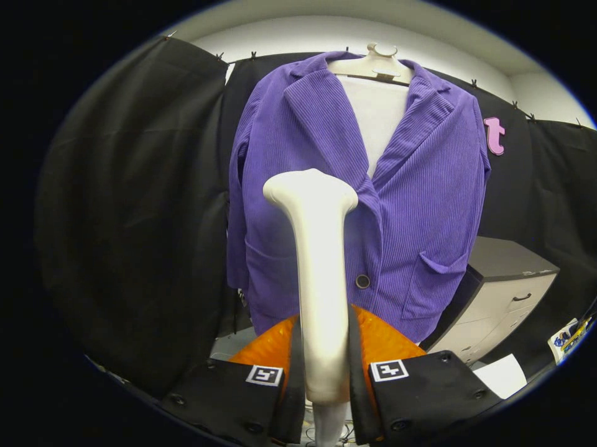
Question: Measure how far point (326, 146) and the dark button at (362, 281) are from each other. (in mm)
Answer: About 230 mm.

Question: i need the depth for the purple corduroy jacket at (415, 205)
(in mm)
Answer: It's about 256 mm away.

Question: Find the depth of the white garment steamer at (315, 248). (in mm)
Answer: 130 mm, roughly.

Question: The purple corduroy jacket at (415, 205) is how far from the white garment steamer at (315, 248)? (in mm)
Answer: Roughly 206 mm in a straight line.

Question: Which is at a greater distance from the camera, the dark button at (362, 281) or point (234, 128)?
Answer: point (234, 128)

